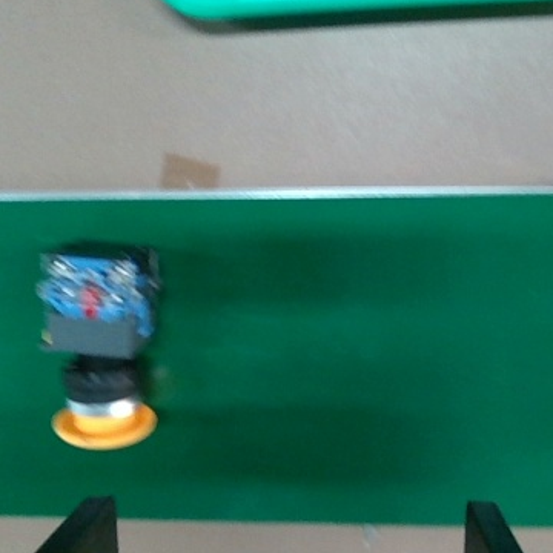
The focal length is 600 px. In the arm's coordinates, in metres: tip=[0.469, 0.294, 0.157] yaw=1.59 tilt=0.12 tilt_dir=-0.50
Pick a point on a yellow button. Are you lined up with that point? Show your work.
Yellow button: at (99, 338)
Going straight down, the gripper lands at: (321, 392)
Offset right in the picture ≈ -0.085 m
Offset up in the picture ≈ 0.030 m
Picture right, in the arm's axes = (cos(yaw), sin(yaw)) = (cos(1.59), sin(1.59)) = (-0.019, 1.000)
Picture up, in the arm's axes = (-sin(yaw), cos(yaw)) = (-1.000, -0.019)
Move = offset right × picture right + offset up × picture up = -0.085 × (-0.019, 1.000) + 0.030 × (-1.000, -0.019) = (-0.028, -0.086) m
Goal = tip + move = (0.469, 0.294) + (-0.028, -0.086) = (0.441, 0.208) m
Distance to move = √((-0.028)² + (-0.086)²) = 0.090 m
Lined up (within 0.02 m)? 0.090 ≥ 0.02, so no
